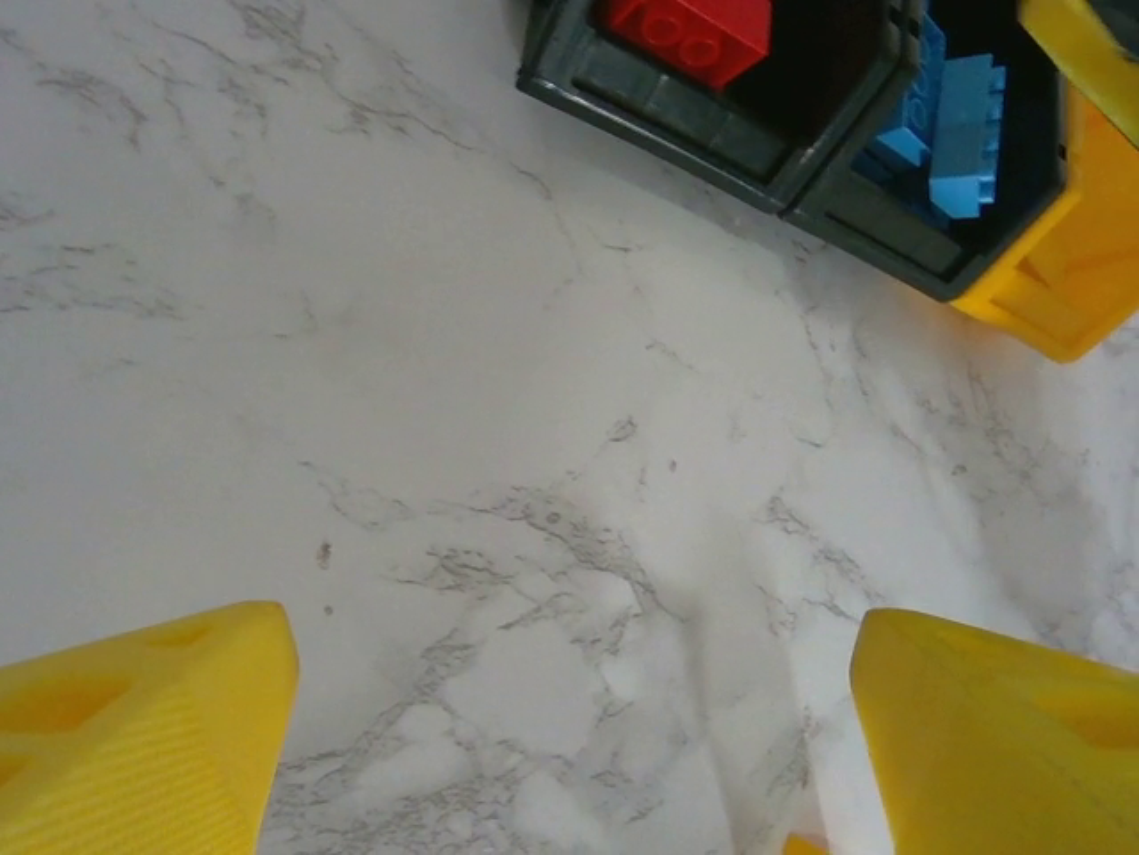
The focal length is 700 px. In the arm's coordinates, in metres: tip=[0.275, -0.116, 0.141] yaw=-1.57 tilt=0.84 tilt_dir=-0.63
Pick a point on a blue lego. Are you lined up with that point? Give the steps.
Blue lego: pixel (970, 111)
Spot straight below the gripper: (332, 570)
Offset right in the image ≈ 0.245 m
Offset up in the image ≈ 0.192 m
Image right, in the arm's axes = (cos(yaw), sin(yaw)) = (cos(-1.57), sin(-1.57)) = (0.001, -1.000)
Image up, in the arm's axes = (-sin(yaw), cos(yaw)) = (1.000, 0.001)
Move = offset right × image right + offset up × image up = 0.245 × (0.001, -1.000) + 0.192 × (1.000, 0.001) = (0.192, -0.245) m
Goal = tip + move = (0.275, -0.116) + (0.192, -0.245) = (0.467, -0.361) m
Distance to move = √(0.192² + (-0.245)²) = 0.311 m
Lined up (within 0.02 m)? 0.311 ≥ 0.02, so no
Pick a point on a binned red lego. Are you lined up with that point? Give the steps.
Binned red lego: pixel (709, 40)
Spot straight below the gripper: (332, 570)
Offset right in the image ≈ 0.096 m
Offset up in the image ≈ 0.170 m
Image right, in the arm's axes = (cos(yaw), sin(yaw)) = (cos(-1.57), sin(-1.57)) = (0.001, -1.000)
Image up, in the arm's axes = (-sin(yaw), cos(yaw)) = (1.000, 0.001)
Move = offset right × image right + offset up × image up = 0.096 × (0.001, -1.000) + 0.170 × (1.000, 0.001) = (0.170, -0.096) m
Goal = tip + move = (0.275, -0.116) + (0.170, -0.096) = (0.445, -0.212) m
Distance to move = √(0.170² + (-0.096)²) = 0.195 m
Lined up (within 0.02 m)? 0.195 ≥ 0.02, so no
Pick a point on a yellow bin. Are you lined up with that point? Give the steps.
Yellow bin: pixel (1061, 289)
Spot straight below the gripper: (332, 570)
Offset right in the image ≈ 0.389 m
Offset up in the image ≈ 0.146 m
Image right, in the arm's axes = (cos(yaw), sin(yaw)) = (cos(-1.57), sin(-1.57)) = (0.001, -1.000)
Image up, in the arm's axes = (-sin(yaw), cos(yaw)) = (1.000, 0.001)
Move = offset right × image right + offset up × image up = 0.389 × (0.001, -1.000) + 0.146 × (1.000, 0.001) = (0.146, -0.389) m
Goal = tip + move = (0.275, -0.116) + (0.146, -0.389) = (0.421, -0.505) m
Distance to move = √(0.146² + (-0.389)²) = 0.415 m
Lined up (within 0.02 m)? 0.415 ≥ 0.02, so no
